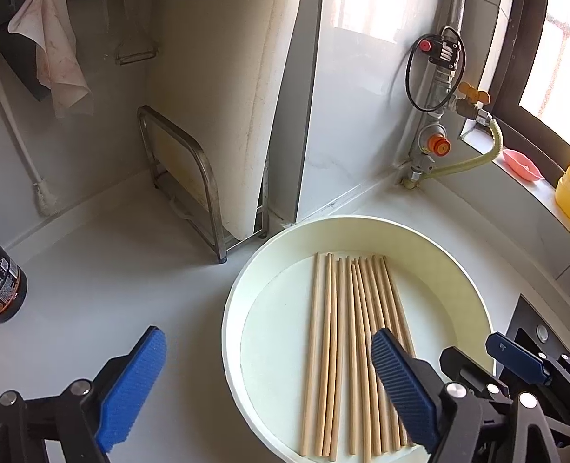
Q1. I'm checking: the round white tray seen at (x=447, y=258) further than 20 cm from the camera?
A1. Yes

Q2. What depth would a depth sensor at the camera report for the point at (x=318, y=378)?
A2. Approximately 25.7 cm

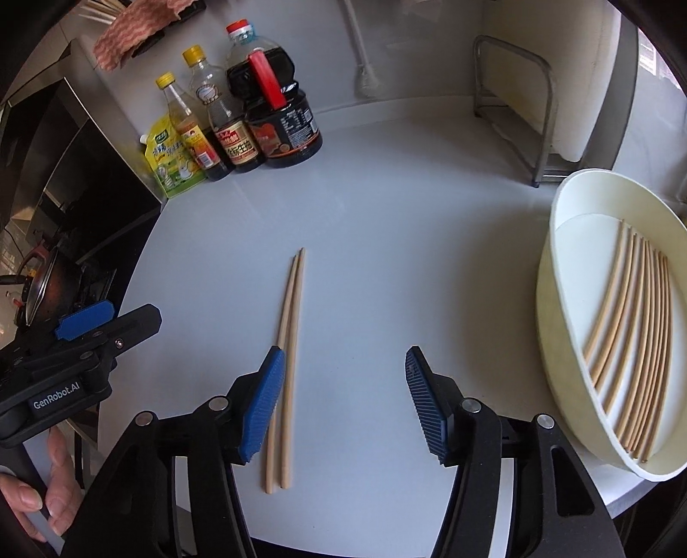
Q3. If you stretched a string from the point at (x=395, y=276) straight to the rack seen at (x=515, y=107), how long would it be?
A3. Approximately 29.6 cm

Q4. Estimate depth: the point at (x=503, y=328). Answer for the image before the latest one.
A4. Approximately 32.9 cm

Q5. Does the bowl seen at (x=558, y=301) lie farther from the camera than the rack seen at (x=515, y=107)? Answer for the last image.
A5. No

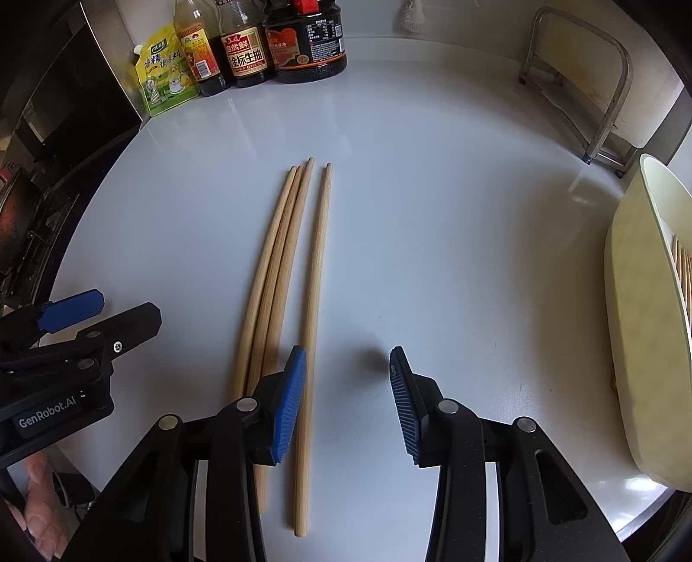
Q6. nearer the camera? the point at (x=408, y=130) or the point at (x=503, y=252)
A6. The point at (x=503, y=252)

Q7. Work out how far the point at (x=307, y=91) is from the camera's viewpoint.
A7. Approximately 25.1 cm

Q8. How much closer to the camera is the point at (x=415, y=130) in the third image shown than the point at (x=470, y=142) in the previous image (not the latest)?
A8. 12.1 cm

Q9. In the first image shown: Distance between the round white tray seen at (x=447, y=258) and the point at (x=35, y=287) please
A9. Approximately 58.9 cm

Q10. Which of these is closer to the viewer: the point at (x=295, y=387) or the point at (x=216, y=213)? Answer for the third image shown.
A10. The point at (x=295, y=387)

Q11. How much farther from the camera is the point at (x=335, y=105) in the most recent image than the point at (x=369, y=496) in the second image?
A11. 7.1 cm

